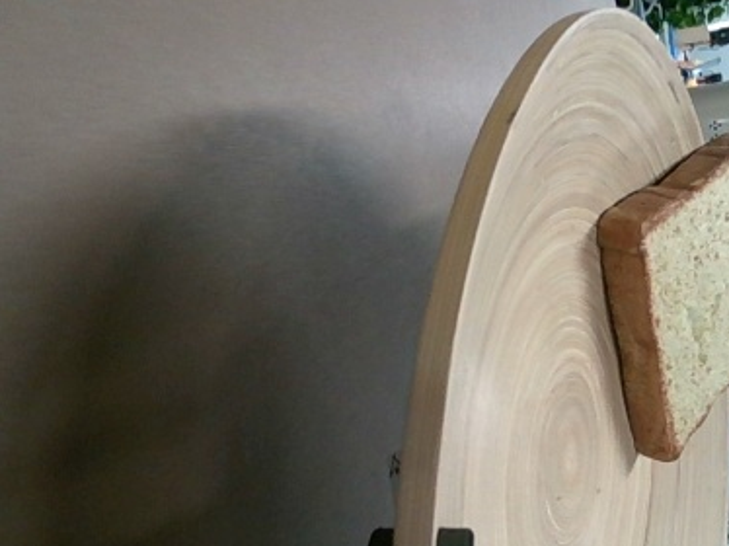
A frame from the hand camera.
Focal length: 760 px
Input: How much distance separates the camera from point (422, 260), in centimeters? Tell me briefly.
Output: Point (422, 260) has a depth from the camera of 35.3 centimeters.
Input: How far is point (271, 511) from point (186, 215), in centimeters? Tell me briefly.
Output: The segment joining point (271, 511) and point (186, 215) has a length of 8.9 centimeters.
Input: i need the depth for point (271, 511)
Report lengths in centimeters. Tell me briefly.
Output: The distance between the lens and point (271, 511) is 22.4 centimeters.
